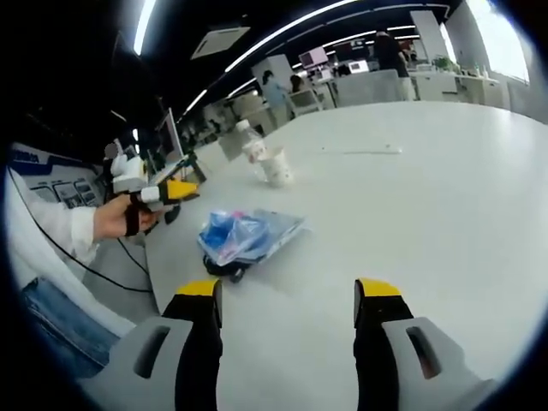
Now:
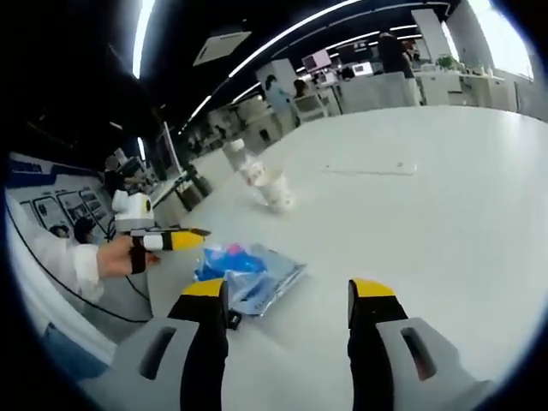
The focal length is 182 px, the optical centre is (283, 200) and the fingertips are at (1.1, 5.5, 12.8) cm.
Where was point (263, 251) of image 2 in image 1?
[265, 214]
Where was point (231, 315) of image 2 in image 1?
[235, 268]
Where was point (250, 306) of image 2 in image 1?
[254, 254]
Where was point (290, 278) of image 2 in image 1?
[292, 228]
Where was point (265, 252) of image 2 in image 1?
[266, 214]
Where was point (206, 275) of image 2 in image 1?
[212, 236]
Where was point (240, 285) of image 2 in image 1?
[246, 235]
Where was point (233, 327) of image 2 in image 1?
[236, 280]
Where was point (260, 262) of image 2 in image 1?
[262, 222]
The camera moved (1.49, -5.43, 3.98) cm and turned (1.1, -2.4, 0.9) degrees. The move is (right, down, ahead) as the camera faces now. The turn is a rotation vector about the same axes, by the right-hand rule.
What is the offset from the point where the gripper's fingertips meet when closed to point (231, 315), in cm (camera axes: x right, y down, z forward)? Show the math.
Same point in image 1: (235, 268)
Lens distortion: too large to triangulate
Estimated depth ≈ 21.5 cm
Right of the camera ≈ -7.5 cm
Down from the camera ≈ 16.7 cm
Offset = (right, down, depth) − fingertips = (-7.5, 16.7, 21.5) − (1.1, 5.5, 12.8) = (-8.6, 11.2, 8.7) cm
Would closing now pinch that exact spot? no
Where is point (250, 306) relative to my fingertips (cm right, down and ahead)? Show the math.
Same point in image 1: (254, 254)
Lens distortion: too large to triangulate
Estimated depth ≈ 19.6 cm
Right of the camera ≈ -4.2 cm
Down from the camera ≈ 13.3 cm
Offset = (right, down, depth) − fingertips = (-4.2, 13.3, 19.6) − (1.1, 5.5, 12.8) = (-5.3, 7.8, 6.8) cm
Would closing now pinch that exact spot? no
